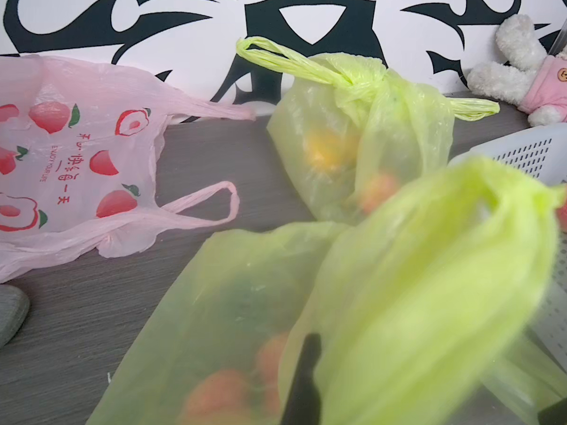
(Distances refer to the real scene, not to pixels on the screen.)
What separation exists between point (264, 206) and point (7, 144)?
0.352 metres

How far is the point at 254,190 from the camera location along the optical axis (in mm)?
479

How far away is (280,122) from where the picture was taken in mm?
434

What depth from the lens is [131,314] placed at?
37.9 cm

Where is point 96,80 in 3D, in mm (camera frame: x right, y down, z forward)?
(-283, -191, 498)

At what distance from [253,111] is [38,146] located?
0.321 metres

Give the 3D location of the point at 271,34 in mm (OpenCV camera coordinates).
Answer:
(-19, -288, 520)

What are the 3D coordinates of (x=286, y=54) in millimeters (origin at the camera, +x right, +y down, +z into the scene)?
(4, -160, 326)

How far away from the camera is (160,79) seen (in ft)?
1.757

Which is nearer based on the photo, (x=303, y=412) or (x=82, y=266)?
(x=303, y=412)

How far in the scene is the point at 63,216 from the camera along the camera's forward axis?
1.427 ft

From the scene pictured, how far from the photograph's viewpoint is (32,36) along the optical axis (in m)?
0.468

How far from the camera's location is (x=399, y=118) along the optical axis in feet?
1.128

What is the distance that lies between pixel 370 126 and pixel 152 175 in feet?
1.038

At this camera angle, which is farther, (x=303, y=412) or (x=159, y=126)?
(x=159, y=126)

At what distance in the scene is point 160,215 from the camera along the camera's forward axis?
1.396ft

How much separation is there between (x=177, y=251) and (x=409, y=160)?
0.303 meters

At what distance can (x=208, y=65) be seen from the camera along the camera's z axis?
536 millimetres

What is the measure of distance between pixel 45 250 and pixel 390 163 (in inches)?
15.44

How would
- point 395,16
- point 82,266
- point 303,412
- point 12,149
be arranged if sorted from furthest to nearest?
point 395,16
point 12,149
point 82,266
point 303,412

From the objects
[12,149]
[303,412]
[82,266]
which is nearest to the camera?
[303,412]

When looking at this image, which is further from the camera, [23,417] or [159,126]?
[159,126]

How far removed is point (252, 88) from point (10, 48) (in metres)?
0.346
